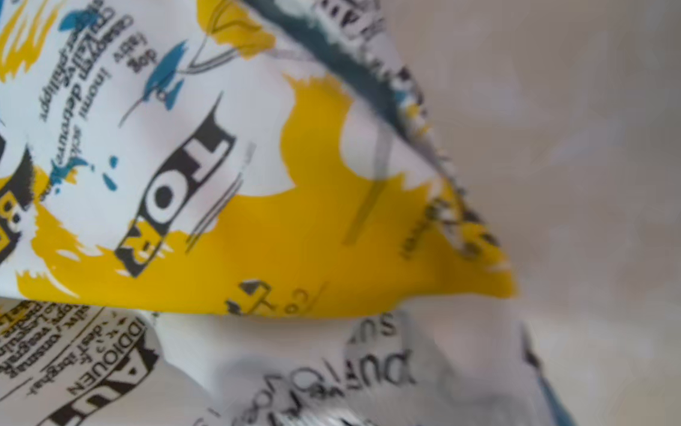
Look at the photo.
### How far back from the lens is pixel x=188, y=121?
approx. 9.0 cm

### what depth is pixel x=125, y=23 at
approx. 8.9 cm

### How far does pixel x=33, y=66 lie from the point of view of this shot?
approx. 9.2 cm

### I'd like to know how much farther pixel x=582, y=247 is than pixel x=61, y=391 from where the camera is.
approx. 3.8 cm

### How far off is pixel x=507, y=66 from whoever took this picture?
approx. 14.7 cm

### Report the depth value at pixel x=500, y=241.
approx. 15.3 cm

